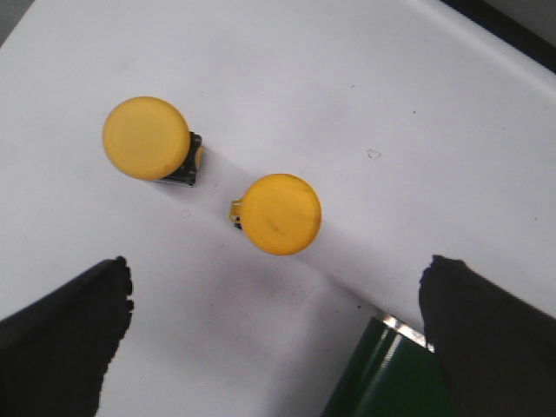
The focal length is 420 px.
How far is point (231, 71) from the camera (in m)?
0.276
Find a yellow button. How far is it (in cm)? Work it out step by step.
Location: (145, 135)
Edges: (103, 138), (189, 138)
Size in pixels = 189 - 103 = 86 px
Actual size: about 3.7 cm
Distance from the camera = focal length * actual size / size in pixels = 420 * 3.7 / 86 = 18.1 cm
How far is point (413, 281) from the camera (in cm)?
27.4
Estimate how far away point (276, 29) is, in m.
0.282
